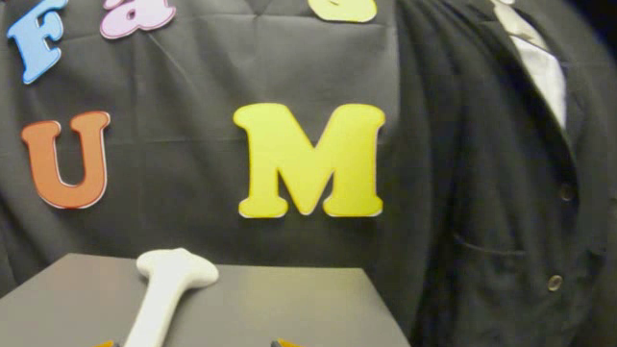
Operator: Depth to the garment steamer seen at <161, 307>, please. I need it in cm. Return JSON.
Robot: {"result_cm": 24.2}
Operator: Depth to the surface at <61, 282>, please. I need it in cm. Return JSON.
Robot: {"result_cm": 29.0}
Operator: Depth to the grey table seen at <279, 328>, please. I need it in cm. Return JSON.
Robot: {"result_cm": 28.8}
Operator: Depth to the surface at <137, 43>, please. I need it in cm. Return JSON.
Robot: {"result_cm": 63.2}
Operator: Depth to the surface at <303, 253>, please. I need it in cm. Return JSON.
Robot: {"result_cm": 77.1}
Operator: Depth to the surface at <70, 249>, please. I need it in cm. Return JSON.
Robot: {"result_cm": 63.4}
